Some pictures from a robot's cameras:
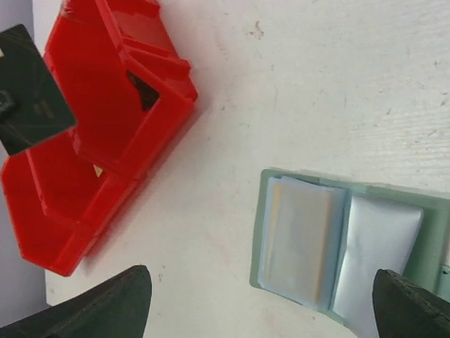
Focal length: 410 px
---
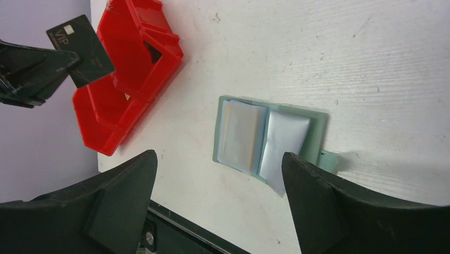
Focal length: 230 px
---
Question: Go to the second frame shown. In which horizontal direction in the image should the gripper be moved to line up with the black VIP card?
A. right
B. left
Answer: B

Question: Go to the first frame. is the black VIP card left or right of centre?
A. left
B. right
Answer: A

